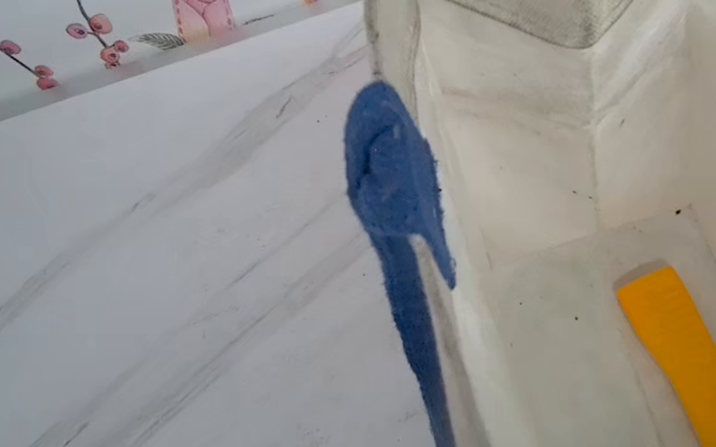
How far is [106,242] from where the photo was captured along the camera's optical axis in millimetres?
462

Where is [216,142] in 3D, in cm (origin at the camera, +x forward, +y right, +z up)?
(47.6, -9.5, 5.7)

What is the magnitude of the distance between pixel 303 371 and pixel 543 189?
17.6 cm

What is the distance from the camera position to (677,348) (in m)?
0.281

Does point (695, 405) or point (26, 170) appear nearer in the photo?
point (695, 405)

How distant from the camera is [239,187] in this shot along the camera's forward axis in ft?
1.480

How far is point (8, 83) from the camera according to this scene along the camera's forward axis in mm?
582

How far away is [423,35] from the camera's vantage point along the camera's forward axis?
0.187 meters

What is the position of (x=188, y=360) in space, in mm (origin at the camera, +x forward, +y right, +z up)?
(401, -92, -73)

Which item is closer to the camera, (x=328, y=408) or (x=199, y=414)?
(x=328, y=408)

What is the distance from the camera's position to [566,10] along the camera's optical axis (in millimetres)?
175

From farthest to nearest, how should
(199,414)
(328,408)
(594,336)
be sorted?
(199,414)
(328,408)
(594,336)

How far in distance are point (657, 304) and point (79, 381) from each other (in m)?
0.334

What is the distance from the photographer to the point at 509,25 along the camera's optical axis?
18.5 cm

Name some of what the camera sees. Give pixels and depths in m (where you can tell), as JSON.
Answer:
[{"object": "orange knife", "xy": [711, 420], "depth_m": 0.263}, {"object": "blue handle", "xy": [397, 201]}]

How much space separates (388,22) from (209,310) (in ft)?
0.934

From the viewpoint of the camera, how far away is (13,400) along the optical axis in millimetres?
426

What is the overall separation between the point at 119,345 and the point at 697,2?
1.212ft
